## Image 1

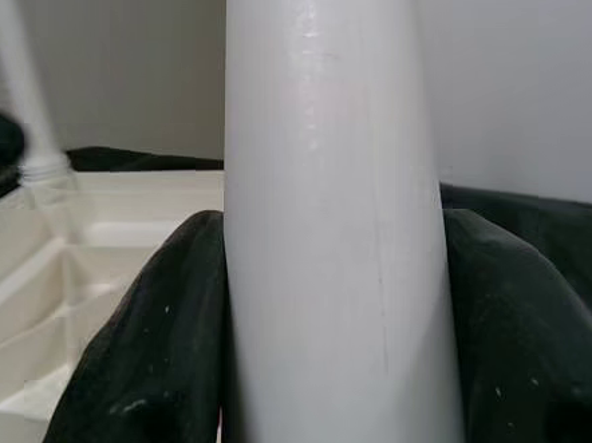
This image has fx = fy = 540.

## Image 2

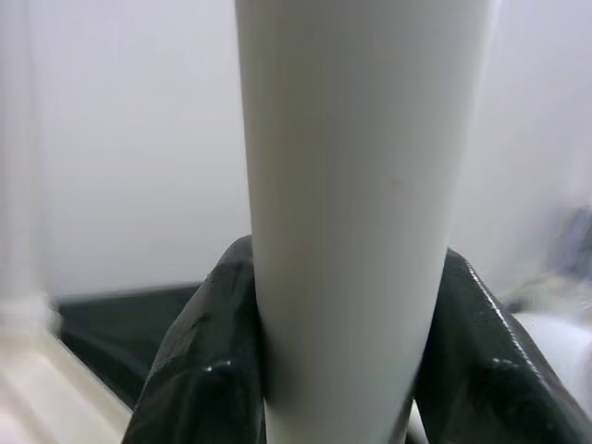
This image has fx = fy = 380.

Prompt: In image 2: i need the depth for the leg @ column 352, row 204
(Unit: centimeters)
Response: about 5.3 centimeters

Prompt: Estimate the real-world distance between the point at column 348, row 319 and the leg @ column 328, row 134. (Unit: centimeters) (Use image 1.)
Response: about 2.4 centimeters

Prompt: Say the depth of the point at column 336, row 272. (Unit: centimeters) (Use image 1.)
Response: about 6.9 centimeters

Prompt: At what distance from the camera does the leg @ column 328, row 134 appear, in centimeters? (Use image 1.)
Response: about 7.3 centimeters

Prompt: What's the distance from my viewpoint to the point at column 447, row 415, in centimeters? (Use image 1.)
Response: about 7.0 centimeters

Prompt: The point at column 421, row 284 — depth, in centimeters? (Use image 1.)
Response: about 7.1 centimeters

